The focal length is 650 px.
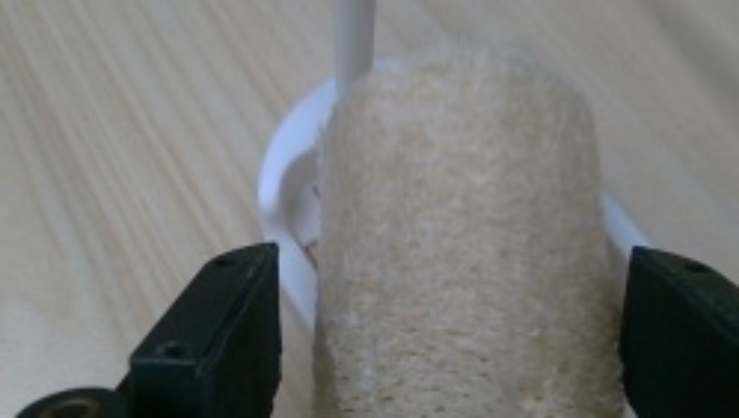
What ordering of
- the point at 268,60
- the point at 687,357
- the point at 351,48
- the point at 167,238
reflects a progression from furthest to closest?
1. the point at 268,60
2. the point at 167,238
3. the point at 351,48
4. the point at 687,357

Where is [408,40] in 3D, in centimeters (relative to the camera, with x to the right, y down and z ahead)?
(1.0, -4.4, 17.1)

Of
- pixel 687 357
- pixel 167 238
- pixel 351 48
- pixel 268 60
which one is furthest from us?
pixel 268 60

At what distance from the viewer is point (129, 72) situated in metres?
0.162

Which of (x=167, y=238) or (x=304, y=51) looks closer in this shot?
(x=167, y=238)

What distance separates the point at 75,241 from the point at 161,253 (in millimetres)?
19

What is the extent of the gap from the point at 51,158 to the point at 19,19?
43 mm

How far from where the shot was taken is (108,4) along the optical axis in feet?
0.559

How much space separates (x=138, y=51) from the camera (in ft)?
0.539

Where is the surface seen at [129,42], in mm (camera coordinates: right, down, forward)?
(-60, -41, 165)

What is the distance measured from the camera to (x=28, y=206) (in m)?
0.145

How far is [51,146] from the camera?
15.2 cm

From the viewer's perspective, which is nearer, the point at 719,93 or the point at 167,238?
the point at 167,238

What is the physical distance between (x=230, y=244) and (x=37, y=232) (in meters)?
0.042

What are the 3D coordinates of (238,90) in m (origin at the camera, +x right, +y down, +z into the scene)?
(-0.032, -0.029, 0.161)

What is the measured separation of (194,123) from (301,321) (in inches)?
2.29

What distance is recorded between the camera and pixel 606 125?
6.36 inches

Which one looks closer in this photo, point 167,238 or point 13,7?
point 167,238

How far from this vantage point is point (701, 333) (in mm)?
73

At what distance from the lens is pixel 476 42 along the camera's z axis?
0.171m

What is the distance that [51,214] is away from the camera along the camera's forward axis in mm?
145

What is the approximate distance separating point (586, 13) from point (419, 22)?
0.151 feet
